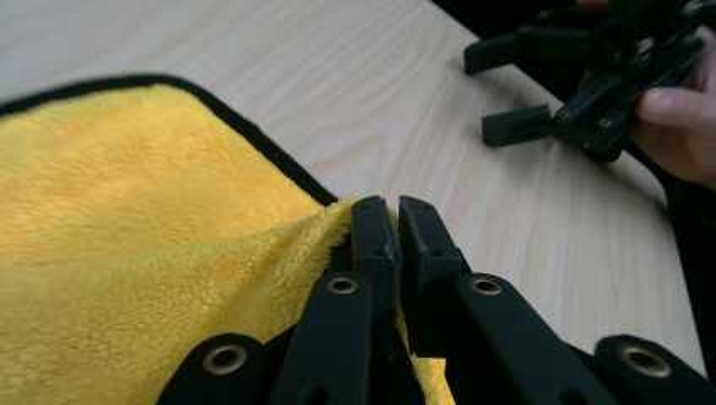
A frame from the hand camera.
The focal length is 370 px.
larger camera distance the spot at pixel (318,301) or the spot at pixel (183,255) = the spot at pixel (183,255)
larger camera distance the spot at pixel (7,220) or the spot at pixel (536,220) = the spot at pixel (536,220)
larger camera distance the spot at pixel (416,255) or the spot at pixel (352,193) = the spot at pixel (352,193)
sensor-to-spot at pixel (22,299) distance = 98 millimetres
